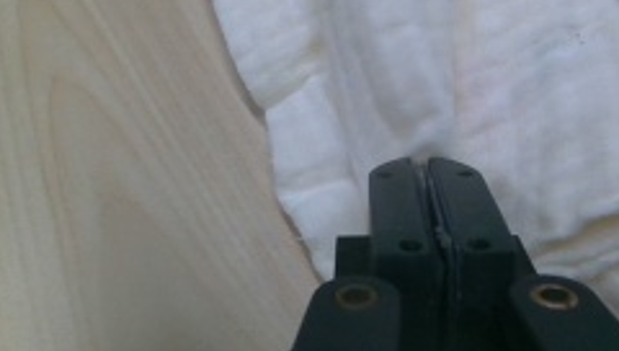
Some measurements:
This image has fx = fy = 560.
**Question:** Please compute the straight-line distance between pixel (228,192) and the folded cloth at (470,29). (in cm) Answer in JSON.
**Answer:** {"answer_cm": 6.3}

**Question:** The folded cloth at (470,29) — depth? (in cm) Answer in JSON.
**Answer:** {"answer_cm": 10.7}

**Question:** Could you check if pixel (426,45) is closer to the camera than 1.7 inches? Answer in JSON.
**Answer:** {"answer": false}

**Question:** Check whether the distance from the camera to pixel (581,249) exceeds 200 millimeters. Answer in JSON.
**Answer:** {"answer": false}

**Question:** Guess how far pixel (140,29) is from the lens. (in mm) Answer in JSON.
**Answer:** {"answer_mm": 158}

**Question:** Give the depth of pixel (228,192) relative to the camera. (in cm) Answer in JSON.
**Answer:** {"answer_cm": 12.9}

